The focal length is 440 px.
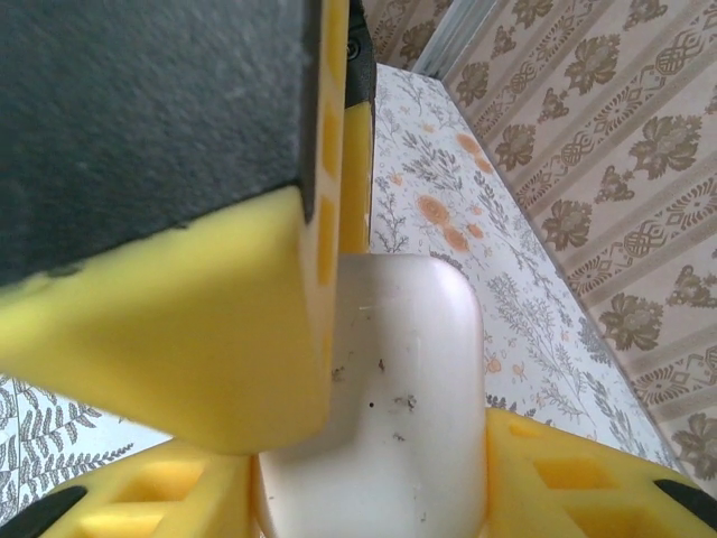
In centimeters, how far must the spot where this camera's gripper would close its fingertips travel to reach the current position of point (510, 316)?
37.4

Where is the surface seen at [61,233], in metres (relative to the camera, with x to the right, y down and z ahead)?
(-0.028, -0.003, 0.041)

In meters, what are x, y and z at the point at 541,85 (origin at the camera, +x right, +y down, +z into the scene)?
(0.245, -0.249, 0.590)

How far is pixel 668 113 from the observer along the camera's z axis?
0.463 meters

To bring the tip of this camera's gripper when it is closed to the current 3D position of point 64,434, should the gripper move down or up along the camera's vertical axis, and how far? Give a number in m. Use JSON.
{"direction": "down", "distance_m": 0.049}

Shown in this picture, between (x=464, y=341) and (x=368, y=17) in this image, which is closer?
(x=464, y=341)

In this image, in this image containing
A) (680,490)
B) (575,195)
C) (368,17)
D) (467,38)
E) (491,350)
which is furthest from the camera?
(467,38)

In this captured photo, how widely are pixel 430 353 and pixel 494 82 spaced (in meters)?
0.677

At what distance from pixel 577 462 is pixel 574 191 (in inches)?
21.74

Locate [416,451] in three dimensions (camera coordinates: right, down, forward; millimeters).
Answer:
(9, 31, 74)

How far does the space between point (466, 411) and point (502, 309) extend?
1.251 feet

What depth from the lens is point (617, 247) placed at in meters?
0.508

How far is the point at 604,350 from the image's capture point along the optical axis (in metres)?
0.479

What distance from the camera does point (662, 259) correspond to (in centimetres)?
46.9

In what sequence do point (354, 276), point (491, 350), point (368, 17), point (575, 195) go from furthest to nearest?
point (368, 17) → point (575, 195) → point (491, 350) → point (354, 276)

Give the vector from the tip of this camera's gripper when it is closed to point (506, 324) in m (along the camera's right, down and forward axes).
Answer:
(0.141, 0.019, 0.335)

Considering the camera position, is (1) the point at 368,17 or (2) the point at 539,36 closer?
(2) the point at 539,36

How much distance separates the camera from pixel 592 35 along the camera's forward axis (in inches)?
20.88

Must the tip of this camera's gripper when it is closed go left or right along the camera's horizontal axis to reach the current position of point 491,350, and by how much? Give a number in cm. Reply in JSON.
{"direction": "right", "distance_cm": 11.7}

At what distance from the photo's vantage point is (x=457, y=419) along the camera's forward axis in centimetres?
7.5

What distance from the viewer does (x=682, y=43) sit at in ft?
1.480

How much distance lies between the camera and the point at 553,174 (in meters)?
0.577

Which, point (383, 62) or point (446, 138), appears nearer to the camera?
point (446, 138)

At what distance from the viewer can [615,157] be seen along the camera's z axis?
0.509 m

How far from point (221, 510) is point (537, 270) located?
496 millimetres

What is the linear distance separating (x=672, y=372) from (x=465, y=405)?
0.504 m
